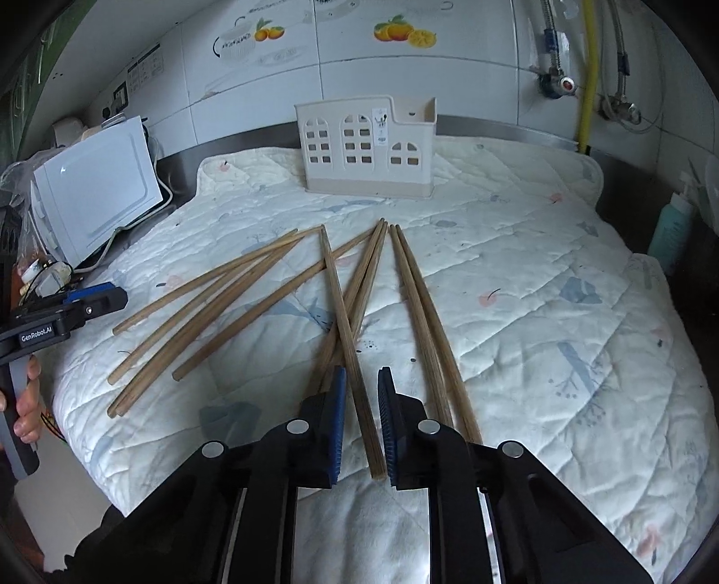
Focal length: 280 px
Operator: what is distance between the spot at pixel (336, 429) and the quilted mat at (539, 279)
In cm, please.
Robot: 21.1 centimetres
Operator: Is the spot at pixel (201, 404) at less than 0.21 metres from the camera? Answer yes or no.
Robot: Yes
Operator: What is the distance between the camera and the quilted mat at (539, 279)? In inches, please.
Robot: 7.9 inches
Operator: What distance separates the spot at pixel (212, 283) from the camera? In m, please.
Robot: 0.233 metres
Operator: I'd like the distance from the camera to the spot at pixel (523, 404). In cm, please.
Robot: 12.3 centimetres
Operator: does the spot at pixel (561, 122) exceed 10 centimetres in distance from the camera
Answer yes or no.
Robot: Yes
